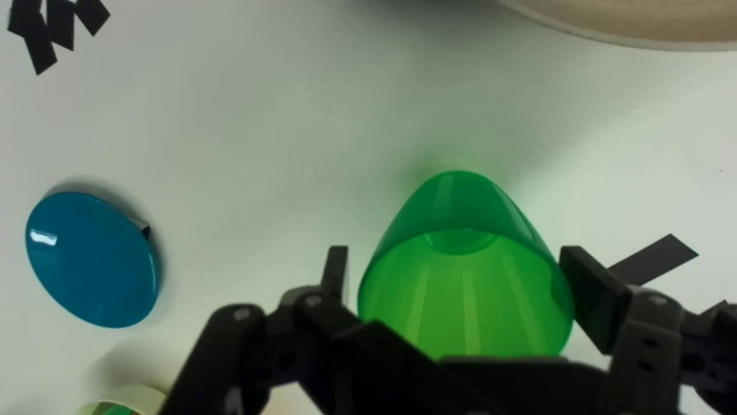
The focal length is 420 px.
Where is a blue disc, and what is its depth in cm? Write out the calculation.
Position in the image: (92, 259)
Opposite edges: (27, 219), (158, 297)
Apparent size = √((158 − 27)² + (297 − 219)²) = 152 px
Physical size ≈ 9.8 cm
Distance = focal length × physical size ÷ apparent size = 420 × 9.8 ÷ 152 = 27.1 cm
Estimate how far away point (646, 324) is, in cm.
10.0
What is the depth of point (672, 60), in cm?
18.7
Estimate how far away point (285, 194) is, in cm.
24.3
